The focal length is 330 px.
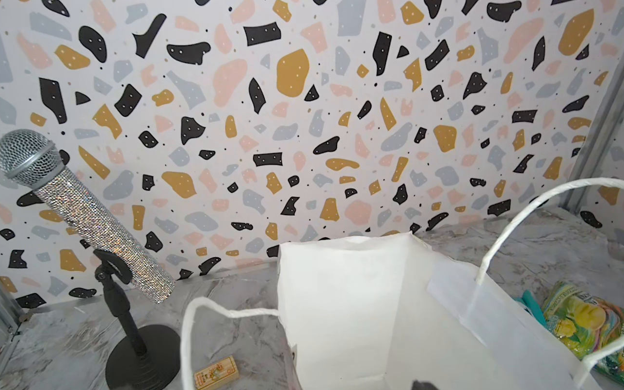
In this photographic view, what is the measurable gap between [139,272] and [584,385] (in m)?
0.398

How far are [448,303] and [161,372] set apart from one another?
0.398 meters

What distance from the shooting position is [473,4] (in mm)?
562

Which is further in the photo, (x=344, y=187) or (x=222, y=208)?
(x=344, y=187)

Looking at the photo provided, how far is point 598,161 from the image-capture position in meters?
0.761

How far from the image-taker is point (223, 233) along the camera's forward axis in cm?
61.7

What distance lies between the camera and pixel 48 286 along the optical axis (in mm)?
551

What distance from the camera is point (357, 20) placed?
52.2 cm

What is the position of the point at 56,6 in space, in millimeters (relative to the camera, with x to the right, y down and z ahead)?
(-325, -223, 395)

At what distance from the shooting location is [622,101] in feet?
2.300

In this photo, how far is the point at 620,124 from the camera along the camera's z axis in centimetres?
72.1

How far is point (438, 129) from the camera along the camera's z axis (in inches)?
25.51

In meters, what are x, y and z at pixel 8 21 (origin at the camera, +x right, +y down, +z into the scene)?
(-0.384, -0.205, 0.384)

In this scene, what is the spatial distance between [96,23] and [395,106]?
472 millimetres

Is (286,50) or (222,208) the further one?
(222,208)

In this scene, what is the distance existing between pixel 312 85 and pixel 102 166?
0.363 meters

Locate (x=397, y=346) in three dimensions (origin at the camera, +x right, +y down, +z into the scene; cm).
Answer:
(8.9, 15.3, 34.8)

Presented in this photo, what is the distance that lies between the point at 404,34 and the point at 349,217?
0.317 m

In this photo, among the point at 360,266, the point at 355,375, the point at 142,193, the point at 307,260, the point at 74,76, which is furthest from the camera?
the point at 142,193

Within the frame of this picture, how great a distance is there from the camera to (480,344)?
24.8 centimetres

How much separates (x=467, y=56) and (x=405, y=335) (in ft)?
1.534

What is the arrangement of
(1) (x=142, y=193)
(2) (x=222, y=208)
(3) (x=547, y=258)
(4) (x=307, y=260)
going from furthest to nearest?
1. (3) (x=547, y=258)
2. (2) (x=222, y=208)
3. (1) (x=142, y=193)
4. (4) (x=307, y=260)

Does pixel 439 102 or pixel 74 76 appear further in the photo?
pixel 439 102
